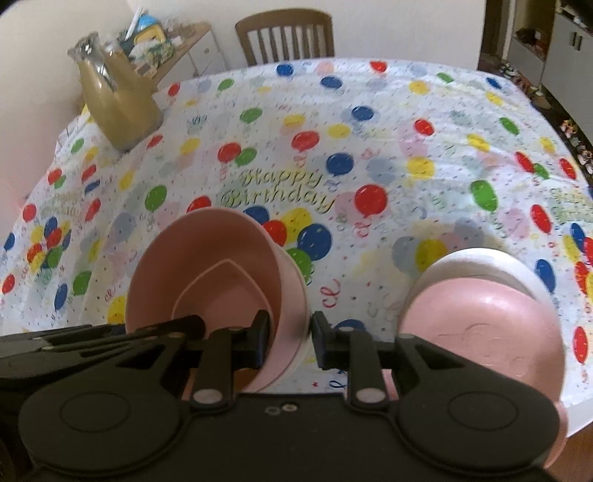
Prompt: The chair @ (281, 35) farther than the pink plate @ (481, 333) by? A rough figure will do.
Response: 29in

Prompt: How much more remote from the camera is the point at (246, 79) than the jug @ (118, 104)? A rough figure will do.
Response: 5in

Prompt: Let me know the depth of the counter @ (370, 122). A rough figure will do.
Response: 16in

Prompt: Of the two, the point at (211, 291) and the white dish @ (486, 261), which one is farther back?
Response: the white dish @ (486, 261)

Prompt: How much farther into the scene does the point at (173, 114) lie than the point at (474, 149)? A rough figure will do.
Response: 8in

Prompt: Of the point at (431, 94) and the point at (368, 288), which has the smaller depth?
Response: the point at (368, 288)

